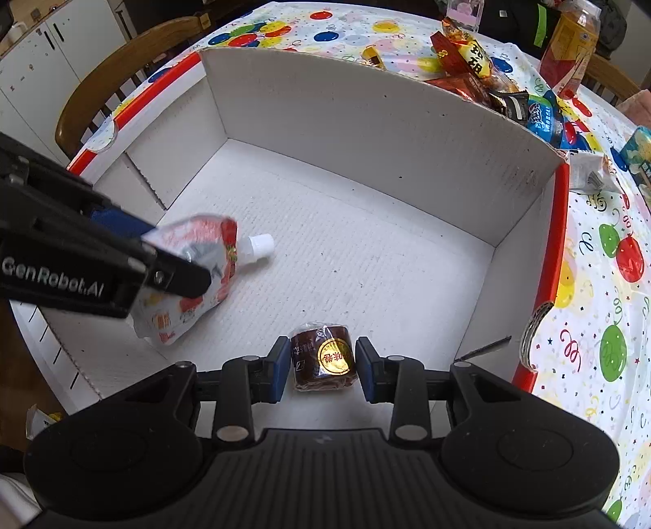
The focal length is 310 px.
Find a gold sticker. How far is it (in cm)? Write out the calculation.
Position in the image: (333, 351)
Edge pixels: (332, 374), (335, 338)
Apparent size = sqrt((335 - 332)^2 + (374 - 338)^2) = 36 px
True size ≈ 1.8 cm
Depth = focal length * true size / apparent size = 310 * 1.8 / 36 = 15.5 cm
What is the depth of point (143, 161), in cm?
20.0
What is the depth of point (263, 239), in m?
0.21
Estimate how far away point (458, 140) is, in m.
0.16
